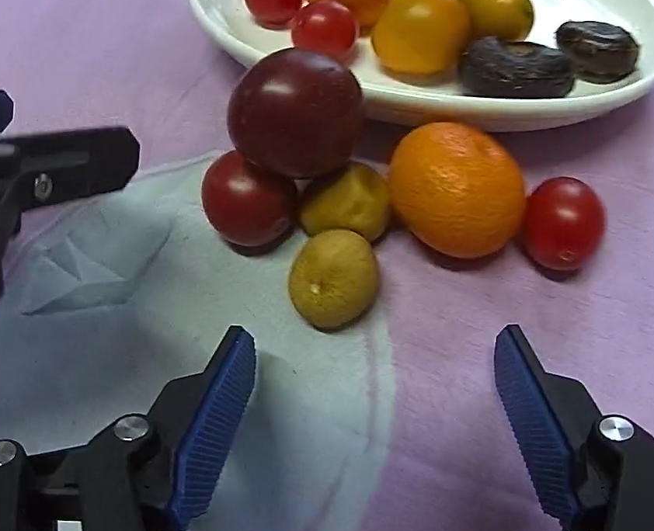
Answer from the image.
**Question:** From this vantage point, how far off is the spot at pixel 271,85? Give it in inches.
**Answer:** Roughly 4.8 in.

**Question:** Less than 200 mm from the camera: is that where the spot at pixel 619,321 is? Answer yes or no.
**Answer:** Yes

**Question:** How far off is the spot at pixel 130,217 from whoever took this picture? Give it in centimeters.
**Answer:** I'd estimate 17.0 cm.

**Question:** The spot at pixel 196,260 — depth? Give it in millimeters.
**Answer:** 157 mm, roughly.

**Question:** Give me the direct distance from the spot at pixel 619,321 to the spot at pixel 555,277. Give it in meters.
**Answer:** Roughly 0.027 m.

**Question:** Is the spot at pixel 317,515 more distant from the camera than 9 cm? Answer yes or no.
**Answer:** Yes

